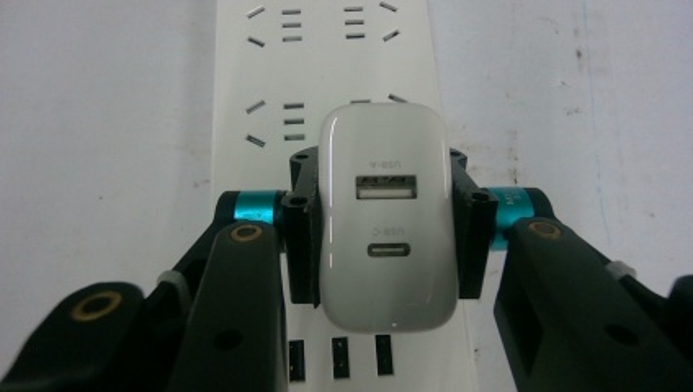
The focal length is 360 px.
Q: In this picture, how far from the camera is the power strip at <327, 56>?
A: I'd estimate 138 millimeters.
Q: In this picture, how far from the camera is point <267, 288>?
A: I'd estimate 61 millimeters.
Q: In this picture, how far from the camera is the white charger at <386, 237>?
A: I'd estimate 92 millimeters.
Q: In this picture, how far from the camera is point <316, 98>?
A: I'd estimate 133 millimeters.
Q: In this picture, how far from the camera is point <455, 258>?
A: I'd estimate 92 millimeters.
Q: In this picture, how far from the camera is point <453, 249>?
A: I'd estimate 91 millimeters.
